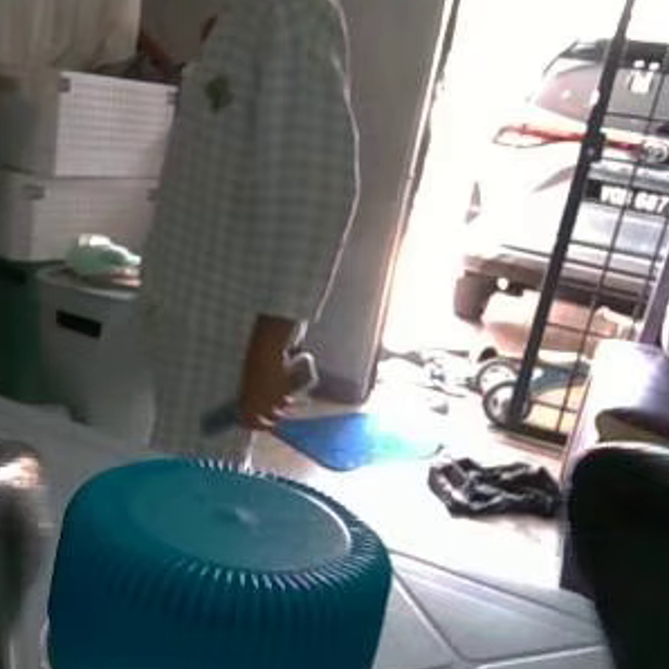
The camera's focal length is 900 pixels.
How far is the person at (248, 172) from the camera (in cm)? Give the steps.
Physical size ≈ 24.2 cm
Edges: (165, 163), (359, 185)
Size in the image = √((359 − 165)² + (185 − 163)²) = 195 px
Depth = focal length × physical size ÷ size in the image = 900 × 24.2 ÷ 195 = 111.7 cm
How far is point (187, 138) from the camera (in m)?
1.079
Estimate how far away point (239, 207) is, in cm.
105.2
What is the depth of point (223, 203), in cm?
105.6
